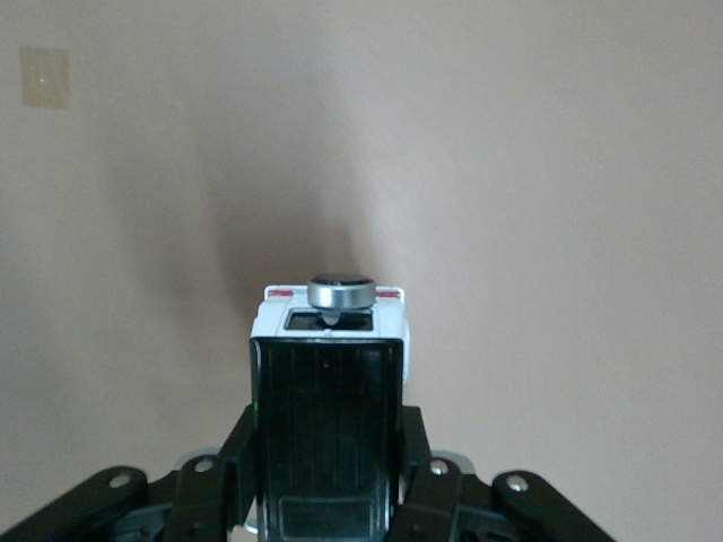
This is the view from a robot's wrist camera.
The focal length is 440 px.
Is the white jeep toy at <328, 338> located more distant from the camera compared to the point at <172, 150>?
nope
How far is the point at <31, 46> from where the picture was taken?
21.9 centimetres
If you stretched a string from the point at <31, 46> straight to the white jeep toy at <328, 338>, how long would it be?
22.6 centimetres
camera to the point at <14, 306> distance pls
23.9 centimetres
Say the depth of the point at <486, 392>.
26.9 centimetres
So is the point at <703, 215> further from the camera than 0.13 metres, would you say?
yep
